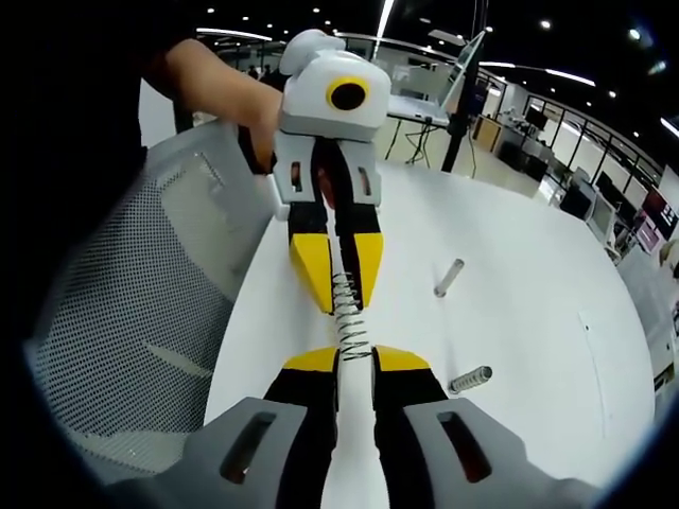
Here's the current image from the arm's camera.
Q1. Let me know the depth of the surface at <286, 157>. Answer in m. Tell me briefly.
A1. From the viewpoint of this photo, the surface at <286, 157> is 0.138 metres away.

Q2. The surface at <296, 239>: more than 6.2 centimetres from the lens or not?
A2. yes

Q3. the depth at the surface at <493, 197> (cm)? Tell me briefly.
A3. In this image, the depth of the surface at <493, 197> is roughly 50.4 centimetres.

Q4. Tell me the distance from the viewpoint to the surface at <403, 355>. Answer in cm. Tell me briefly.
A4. The distance from the camera to the surface at <403, 355> is 9.3 centimetres.

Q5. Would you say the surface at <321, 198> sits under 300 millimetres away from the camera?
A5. yes

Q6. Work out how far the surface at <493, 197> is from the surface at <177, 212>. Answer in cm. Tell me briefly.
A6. The straight-line distance between the surface at <493, 197> and the surface at <177, 212> is 65.9 centimetres.

